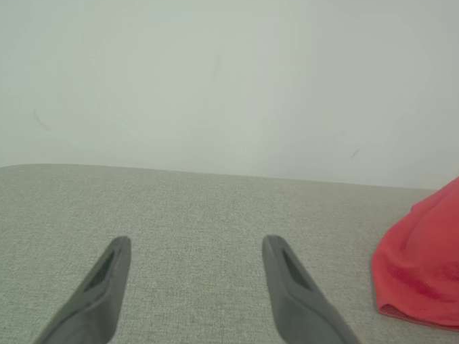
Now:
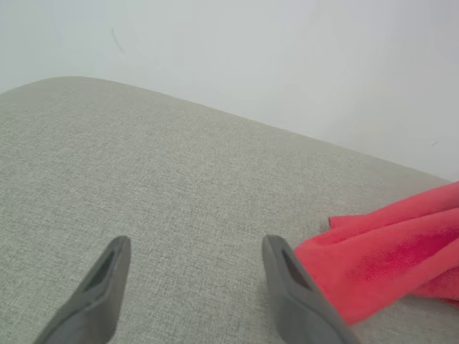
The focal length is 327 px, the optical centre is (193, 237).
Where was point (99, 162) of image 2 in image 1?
[25, 260]
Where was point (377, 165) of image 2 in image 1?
[295, 192]
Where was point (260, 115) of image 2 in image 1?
[189, 163]
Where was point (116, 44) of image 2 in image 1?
[39, 127]
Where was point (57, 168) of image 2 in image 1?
out of view
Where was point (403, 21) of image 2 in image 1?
[290, 57]
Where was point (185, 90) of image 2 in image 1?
[114, 155]
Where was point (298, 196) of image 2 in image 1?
[222, 246]
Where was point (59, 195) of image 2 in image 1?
out of view
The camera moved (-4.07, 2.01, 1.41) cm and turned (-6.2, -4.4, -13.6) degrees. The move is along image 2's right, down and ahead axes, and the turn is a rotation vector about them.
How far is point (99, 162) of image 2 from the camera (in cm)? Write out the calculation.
Match in image 1: (25, 260)
Lens distortion: small
Without the rotation = (25, 260) rotated by (6.2, 4.4, 13.6) degrees = (58, 189)
Parallax in x = 58 - 99 = -41 px
Pixels from centre = 58 - 193 = -135 px
Depth = (focal length · move right - pixels from centre · move ahead) / parallax = (327 · (-4.07) - (-135) · 1.41) / (-41) = (-1330.89 - (-190.35)) / (-41) = -1140.54 / (-41) = 27.8 cm
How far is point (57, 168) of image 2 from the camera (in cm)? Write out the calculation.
Match in image 1: out of view, so can't triangulate
Depth by eye ≈ 25.4 cm
